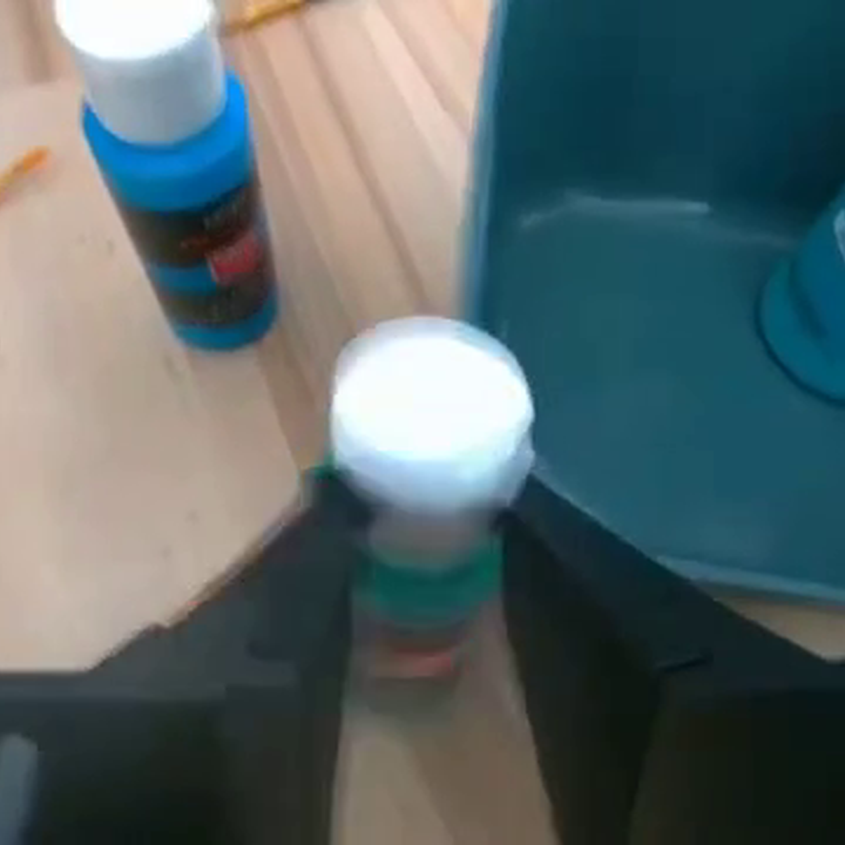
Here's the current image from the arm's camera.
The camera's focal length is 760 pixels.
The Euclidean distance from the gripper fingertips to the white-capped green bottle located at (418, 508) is 0.016 m.
